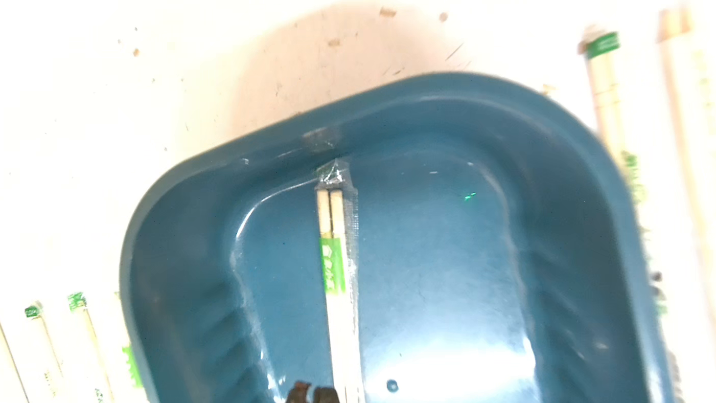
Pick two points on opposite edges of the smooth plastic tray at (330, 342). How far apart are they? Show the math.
Actual size ≈ 16.3 cm
Endpoints: (144, 380), (646, 279)
Size in pixels = √((646 - 144)² + (380 - 279)²) = 512 px
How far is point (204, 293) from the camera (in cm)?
16.1
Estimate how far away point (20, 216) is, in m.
0.226
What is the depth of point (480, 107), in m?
0.092
